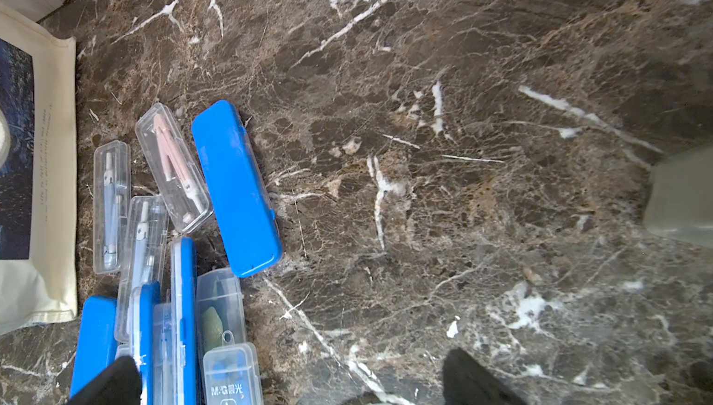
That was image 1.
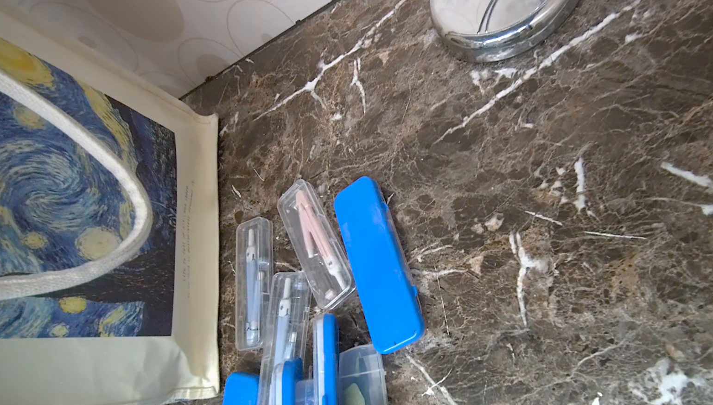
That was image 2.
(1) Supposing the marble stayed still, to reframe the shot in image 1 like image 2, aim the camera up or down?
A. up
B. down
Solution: A. up
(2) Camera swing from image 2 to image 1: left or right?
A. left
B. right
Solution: B. right
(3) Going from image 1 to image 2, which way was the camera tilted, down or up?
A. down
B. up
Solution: B. up
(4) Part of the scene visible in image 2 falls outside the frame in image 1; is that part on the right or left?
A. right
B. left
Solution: B. left
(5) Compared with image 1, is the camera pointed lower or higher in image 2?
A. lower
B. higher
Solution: B. higher
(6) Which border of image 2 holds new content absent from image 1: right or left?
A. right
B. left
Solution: B. left
